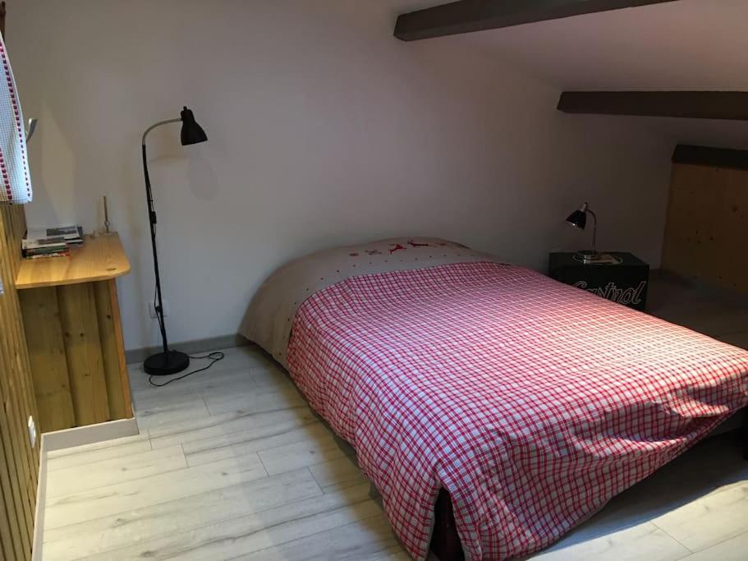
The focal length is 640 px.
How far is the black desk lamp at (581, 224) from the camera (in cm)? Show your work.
Edges: (578, 208), (595, 260)
Actual size ≈ 34.0 cm
Apparent size = √((595 - 578)² + (260 - 208)²) = 55 px
Distance = focal length × actual size / apparent size = 640 × 34.0 / 55 = 395.6 cm
